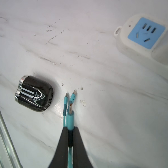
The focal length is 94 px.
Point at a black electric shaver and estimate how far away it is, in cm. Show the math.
Location: (34, 95)
Edges: (17, 87), (51, 101)
Apparent span = sqrt((51 - 17)**2 + (101 - 87)**2) = 37 px
Physical span ~ 6.7 cm
Depth = focal length * physical span / apparent span = 94 * 6.7 / 37 = 17.0 cm
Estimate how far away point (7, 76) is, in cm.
22.7
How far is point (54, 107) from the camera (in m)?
0.186
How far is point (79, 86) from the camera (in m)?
0.175
